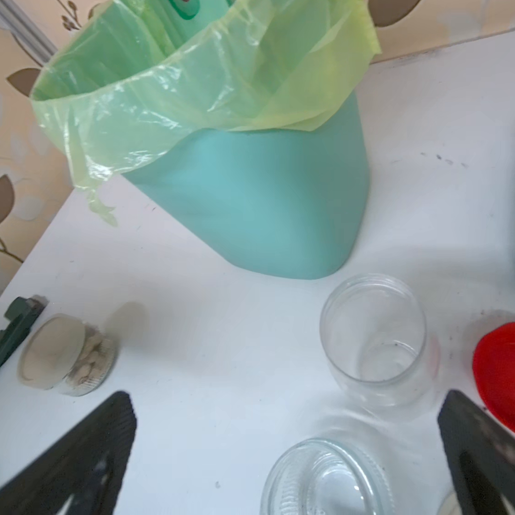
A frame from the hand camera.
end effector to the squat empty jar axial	8 cm
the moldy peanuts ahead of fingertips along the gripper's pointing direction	22 cm
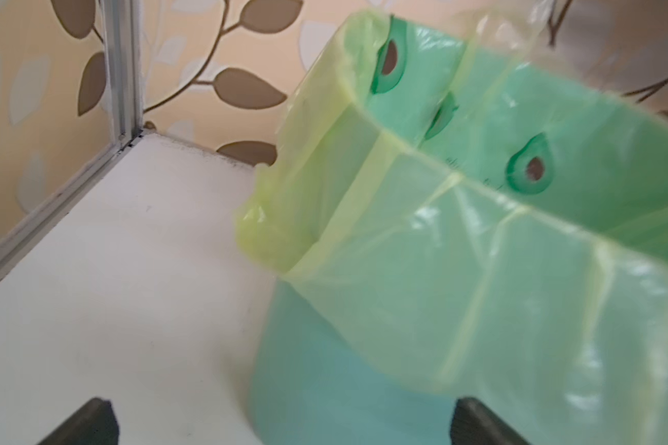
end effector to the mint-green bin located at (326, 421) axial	7 cm
